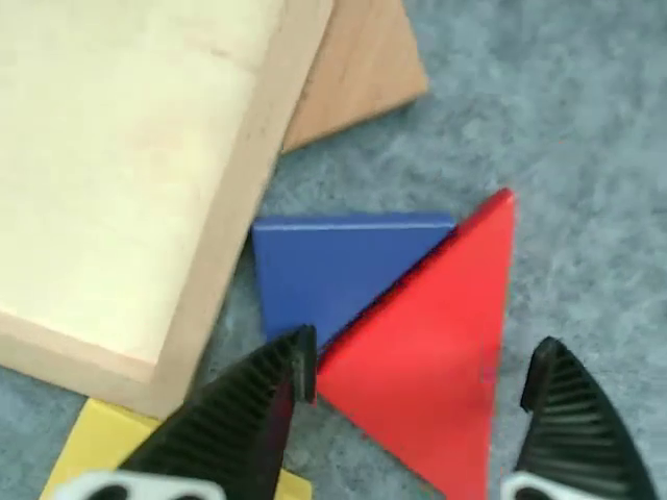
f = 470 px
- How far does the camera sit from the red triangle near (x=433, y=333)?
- 0.115 m
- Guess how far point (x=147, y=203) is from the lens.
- 0.111 m
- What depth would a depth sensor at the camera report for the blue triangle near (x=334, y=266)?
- 0.113 m
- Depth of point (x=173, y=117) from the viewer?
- 0.104 m
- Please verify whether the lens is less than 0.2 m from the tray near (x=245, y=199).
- yes
